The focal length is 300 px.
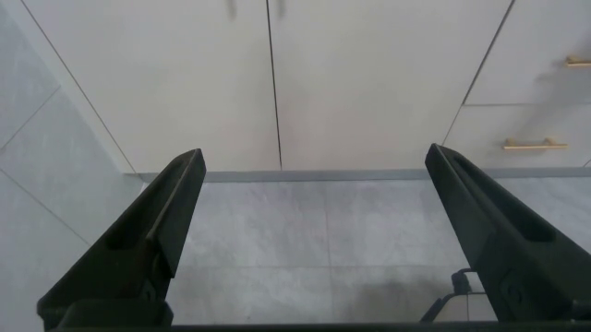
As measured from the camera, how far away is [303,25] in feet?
1.80

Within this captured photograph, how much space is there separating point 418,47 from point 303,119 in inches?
11.36

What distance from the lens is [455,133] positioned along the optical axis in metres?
0.76

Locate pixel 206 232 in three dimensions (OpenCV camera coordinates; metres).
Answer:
(-0.266, 0.188, 0.891)

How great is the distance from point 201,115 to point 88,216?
1.265ft

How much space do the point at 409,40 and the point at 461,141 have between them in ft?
1.15

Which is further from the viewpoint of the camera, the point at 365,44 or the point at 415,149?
the point at 415,149

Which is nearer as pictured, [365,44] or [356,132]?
[365,44]

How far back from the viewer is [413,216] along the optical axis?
90.0 cm

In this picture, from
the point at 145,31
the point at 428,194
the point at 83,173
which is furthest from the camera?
the point at 428,194

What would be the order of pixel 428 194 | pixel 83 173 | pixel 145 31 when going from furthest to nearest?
pixel 428 194, pixel 83 173, pixel 145 31

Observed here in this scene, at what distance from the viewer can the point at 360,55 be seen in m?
0.60

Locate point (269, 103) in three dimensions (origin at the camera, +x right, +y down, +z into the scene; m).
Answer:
(-0.061, -0.151, 0.687)

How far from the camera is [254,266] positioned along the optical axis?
0.82 m

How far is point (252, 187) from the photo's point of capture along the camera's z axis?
39.49 inches

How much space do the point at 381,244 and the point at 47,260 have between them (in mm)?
799

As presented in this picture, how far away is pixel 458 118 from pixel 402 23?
0.992 ft

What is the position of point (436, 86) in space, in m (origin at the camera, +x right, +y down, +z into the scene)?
(0.307, -0.183, 0.654)

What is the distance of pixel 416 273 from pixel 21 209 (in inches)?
35.37

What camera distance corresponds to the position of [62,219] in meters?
0.66

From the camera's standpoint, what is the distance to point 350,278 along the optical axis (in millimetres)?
788

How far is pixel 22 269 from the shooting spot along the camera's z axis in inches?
22.43

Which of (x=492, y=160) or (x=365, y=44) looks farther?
(x=492, y=160)
